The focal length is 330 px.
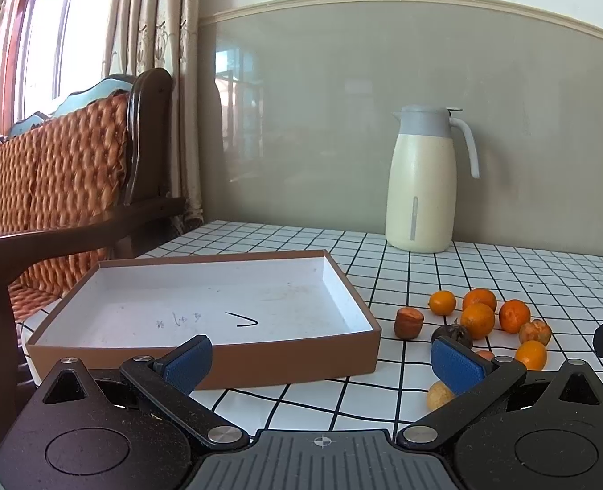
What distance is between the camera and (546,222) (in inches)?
23.61

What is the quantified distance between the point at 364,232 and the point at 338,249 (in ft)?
0.422

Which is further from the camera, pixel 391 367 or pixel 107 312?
pixel 107 312

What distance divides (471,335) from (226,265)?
1.033 ft

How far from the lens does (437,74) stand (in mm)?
603

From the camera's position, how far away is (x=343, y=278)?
371 mm

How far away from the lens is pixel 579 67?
475mm

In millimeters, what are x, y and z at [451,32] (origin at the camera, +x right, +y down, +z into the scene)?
(317, -470, 564)

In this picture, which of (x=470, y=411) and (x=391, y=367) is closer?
(x=470, y=411)

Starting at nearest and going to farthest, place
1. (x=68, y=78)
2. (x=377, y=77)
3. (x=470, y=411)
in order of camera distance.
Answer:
(x=470, y=411) → (x=377, y=77) → (x=68, y=78)

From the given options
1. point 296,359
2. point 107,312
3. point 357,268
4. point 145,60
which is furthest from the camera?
point 145,60

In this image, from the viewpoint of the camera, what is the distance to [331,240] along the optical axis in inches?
26.06

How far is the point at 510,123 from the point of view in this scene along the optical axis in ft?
1.895

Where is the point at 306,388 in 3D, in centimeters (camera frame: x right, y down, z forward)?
(0.3, 12.0, 26.1)

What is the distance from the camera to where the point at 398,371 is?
0.915ft

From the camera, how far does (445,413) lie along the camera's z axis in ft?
0.208

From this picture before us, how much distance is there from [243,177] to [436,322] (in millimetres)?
600

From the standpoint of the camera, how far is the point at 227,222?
2.627 feet

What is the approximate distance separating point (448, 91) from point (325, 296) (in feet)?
1.700

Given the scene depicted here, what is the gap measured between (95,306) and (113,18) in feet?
2.865

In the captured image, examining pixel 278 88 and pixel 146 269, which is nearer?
pixel 146 269

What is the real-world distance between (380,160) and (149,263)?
51.1cm

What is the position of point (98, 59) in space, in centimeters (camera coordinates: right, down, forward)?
(-63.4, -57.5, 76.9)
